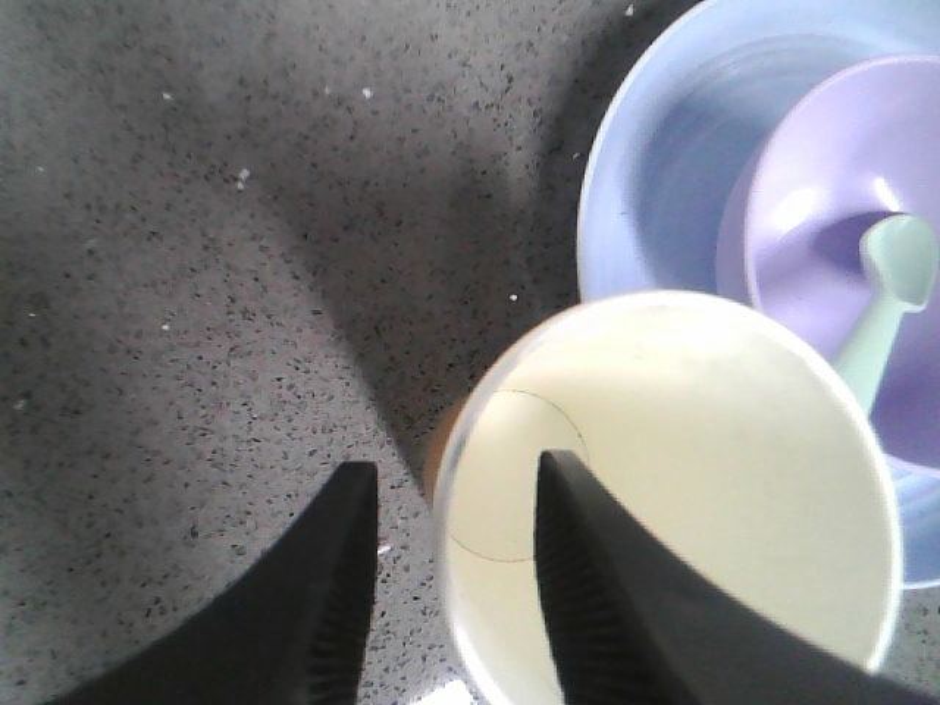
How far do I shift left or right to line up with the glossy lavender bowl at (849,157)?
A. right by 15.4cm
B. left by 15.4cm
A
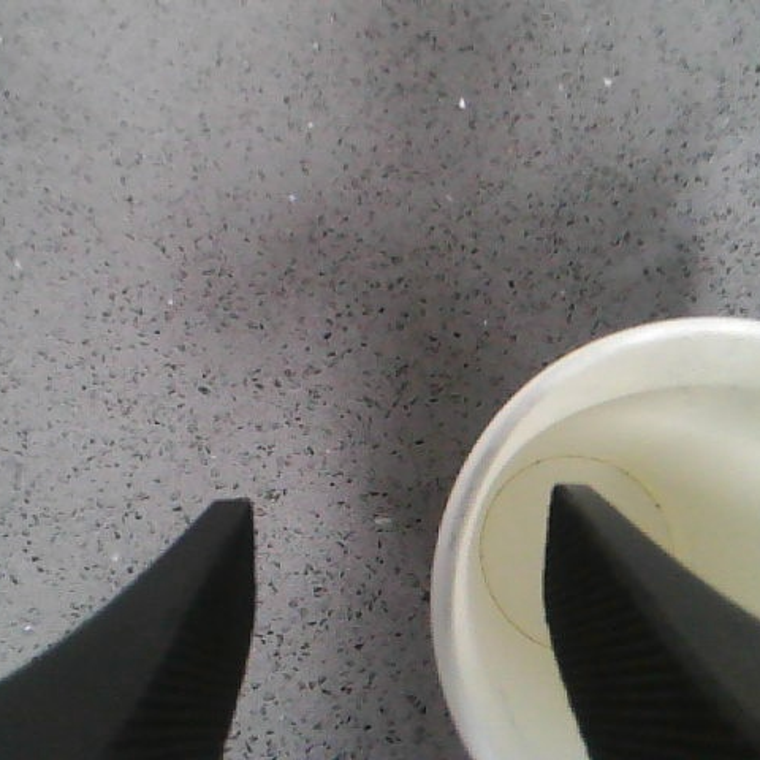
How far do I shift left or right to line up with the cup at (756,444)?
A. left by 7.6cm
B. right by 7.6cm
B
